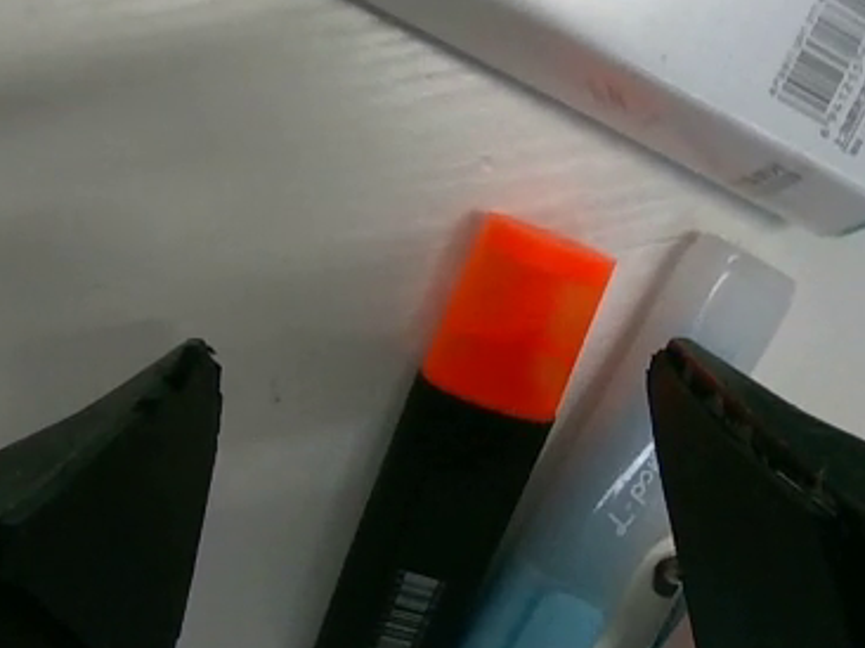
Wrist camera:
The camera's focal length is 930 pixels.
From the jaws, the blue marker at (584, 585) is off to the right as seen in the photo.
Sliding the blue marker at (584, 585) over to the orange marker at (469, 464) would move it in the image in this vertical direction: up.
